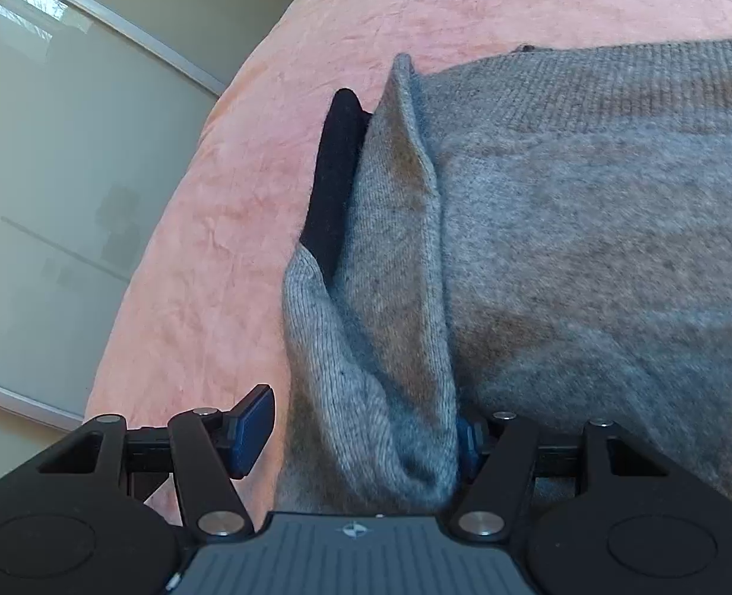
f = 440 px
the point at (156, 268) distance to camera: 49.4cm
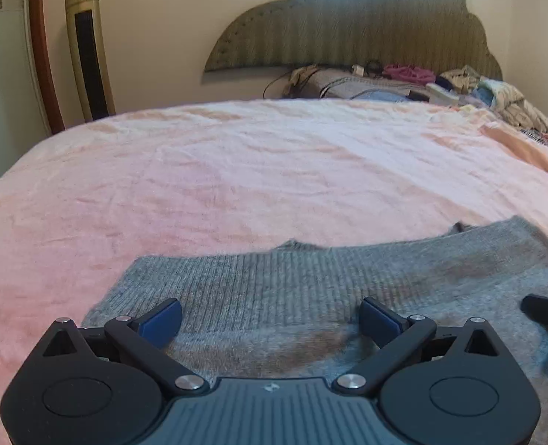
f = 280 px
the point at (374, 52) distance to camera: 109.5cm
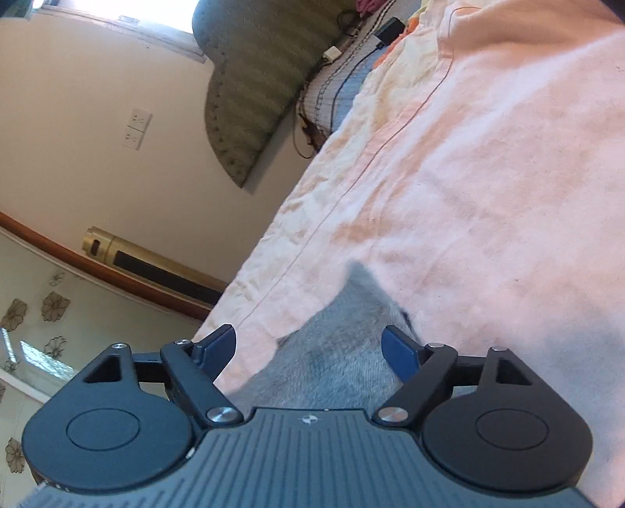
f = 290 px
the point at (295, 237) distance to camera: 34.8cm
